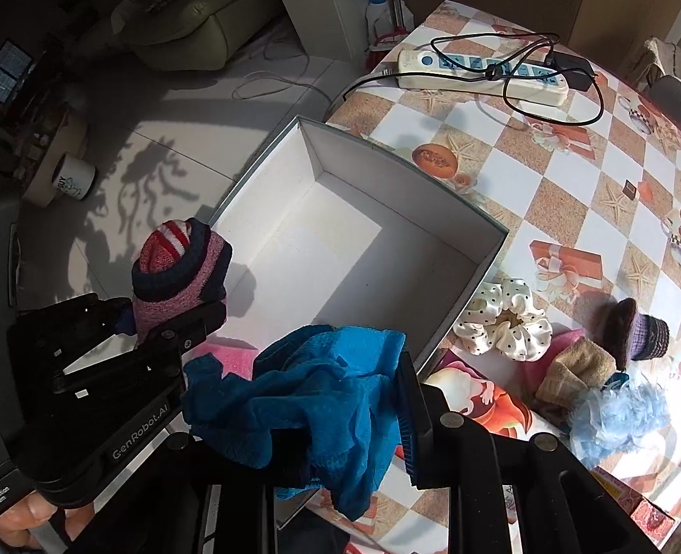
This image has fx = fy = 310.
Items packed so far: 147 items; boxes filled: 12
Query: The crumpled blue cloth at 310,406 — depth? Use millimetres. Roughly is fine.
Result: 73
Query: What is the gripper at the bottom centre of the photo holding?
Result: A blue cloth
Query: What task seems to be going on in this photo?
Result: Small fabric items seem to be getting sorted or placed into an open box.
Query: So is the checkered tablecloth at 586,180 further from the camera than 600mm, would you say?
Result: no
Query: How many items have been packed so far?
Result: So far, 147 items have been packed.
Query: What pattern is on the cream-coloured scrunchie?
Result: Dark polka dots
